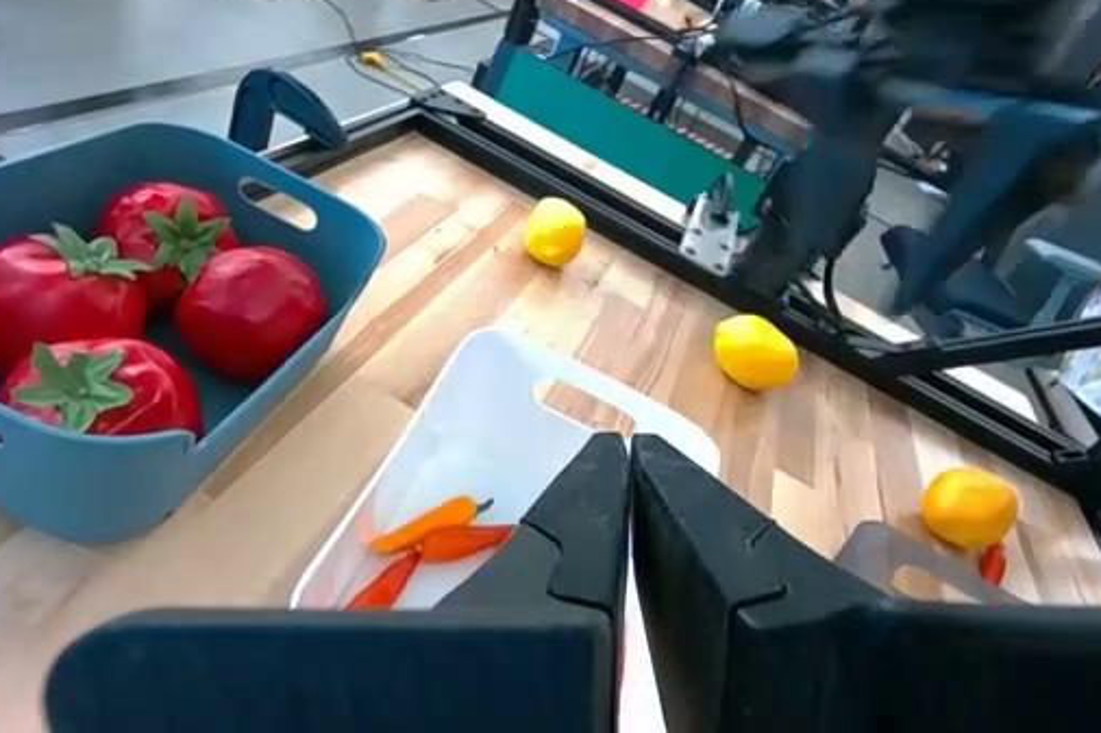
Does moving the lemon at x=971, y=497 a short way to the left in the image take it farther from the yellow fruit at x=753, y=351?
no
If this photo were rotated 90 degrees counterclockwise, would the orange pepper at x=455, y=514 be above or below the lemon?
below
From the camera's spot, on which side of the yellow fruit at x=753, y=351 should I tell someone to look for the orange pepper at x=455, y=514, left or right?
left
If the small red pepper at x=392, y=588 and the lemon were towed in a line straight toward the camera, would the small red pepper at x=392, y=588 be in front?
yes
